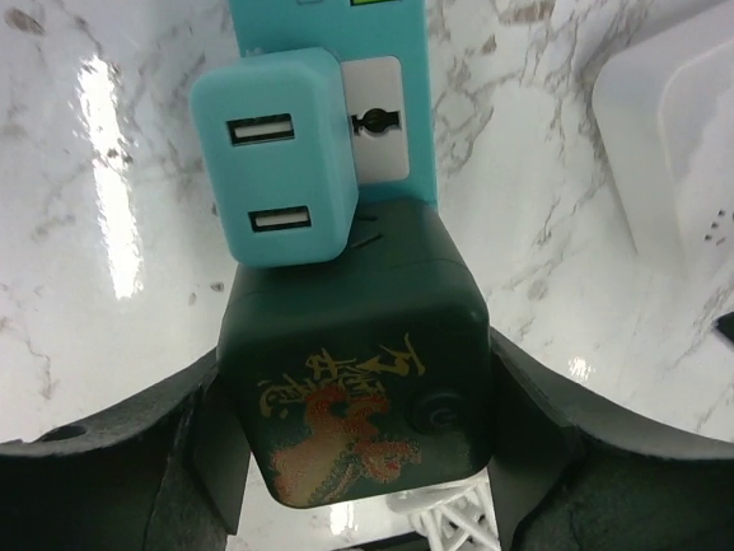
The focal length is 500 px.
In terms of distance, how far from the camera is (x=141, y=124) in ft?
0.584

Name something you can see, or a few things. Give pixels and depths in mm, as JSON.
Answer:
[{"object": "teal two-port USB charger", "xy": [280, 171], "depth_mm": 97}, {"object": "teal plastic power strip", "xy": [256, 18], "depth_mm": 118}]

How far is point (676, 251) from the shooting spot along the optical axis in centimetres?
23.7

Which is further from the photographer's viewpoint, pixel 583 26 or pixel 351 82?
pixel 583 26

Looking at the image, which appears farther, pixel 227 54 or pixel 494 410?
pixel 227 54

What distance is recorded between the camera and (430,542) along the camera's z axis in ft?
1.044

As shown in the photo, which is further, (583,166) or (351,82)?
(583,166)

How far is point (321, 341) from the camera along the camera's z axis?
9.6cm

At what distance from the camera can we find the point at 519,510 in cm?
9.9

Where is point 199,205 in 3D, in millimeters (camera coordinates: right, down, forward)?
(-66, -27, 196)

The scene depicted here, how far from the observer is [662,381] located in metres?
0.332

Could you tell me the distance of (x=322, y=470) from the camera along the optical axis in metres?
0.111

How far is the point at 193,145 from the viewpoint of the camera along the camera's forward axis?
18.6cm

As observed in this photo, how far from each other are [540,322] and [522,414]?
19.0cm

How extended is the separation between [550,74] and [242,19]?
150mm

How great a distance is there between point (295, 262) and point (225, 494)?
2.03 inches

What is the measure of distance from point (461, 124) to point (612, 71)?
6.2 centimetres

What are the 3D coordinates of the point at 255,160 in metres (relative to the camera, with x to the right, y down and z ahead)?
(-0.021, -0.022, 0.096)
